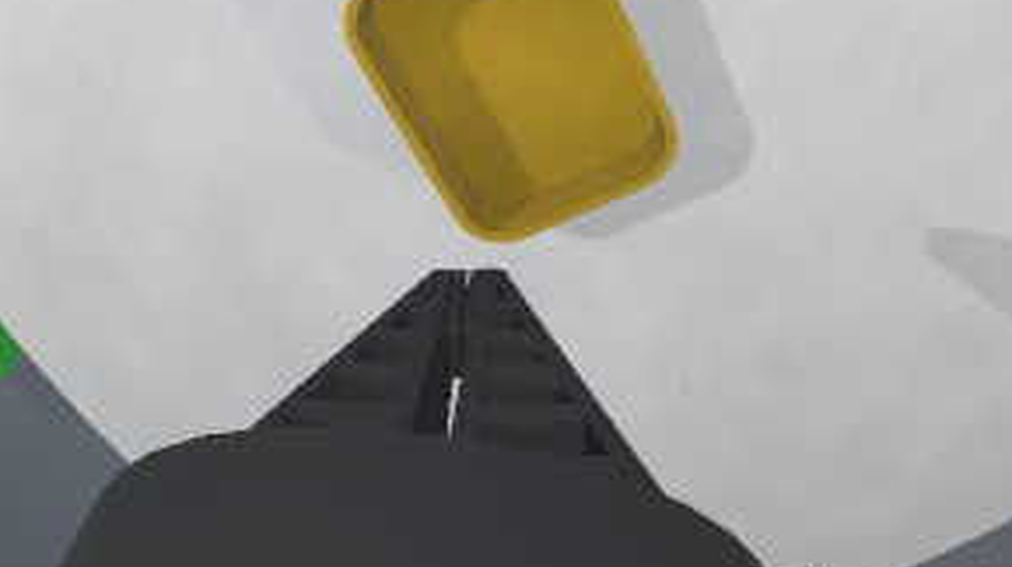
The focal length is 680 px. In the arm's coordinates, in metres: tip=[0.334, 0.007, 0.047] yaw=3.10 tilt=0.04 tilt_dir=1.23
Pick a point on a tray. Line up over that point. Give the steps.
Tray: pixel (513, 71)
Where the gripper would land: (505, 76)
Error right in the picture ≈ 0.003 m
Error up in the picture ≈ 0.002 m
Picture right, in the arm's axes = (cos(yaw), sin(yaw)) = (cos(3.10), sin(3.10)) = (-0.999, 0.042)
Picture up, in the arm's axes = (-sin(yaw), cos(yaw)) = (-0.042, -0.999)
Move = error right × picture right + error up × picture up = 0.003 × (-0.999, 0.042) + 0.002 × (-0.042, -0.999) = (-0.003, -0.002) m
Target = tip + move = (0.334, 0.007) + (-0.003, -0.002) = (0.331, 0.005) m
Distance to move = √((-0.003)² + (-0.002)²) = 0.004 m
Lined up already (within 0.02 m)? 0.004 < 0.02, so yes
